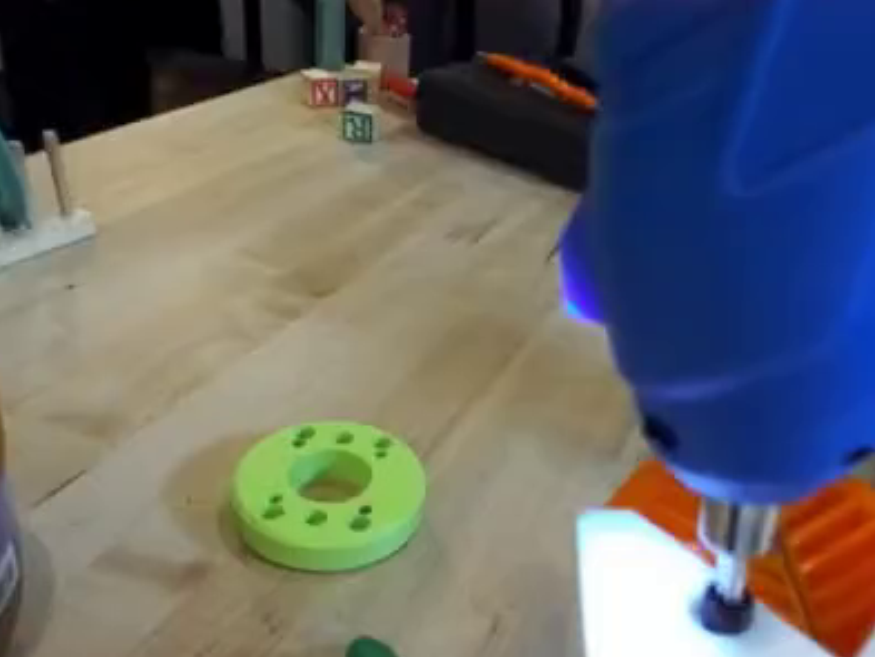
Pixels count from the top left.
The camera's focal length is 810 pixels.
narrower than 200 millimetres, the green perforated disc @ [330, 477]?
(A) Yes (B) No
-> A
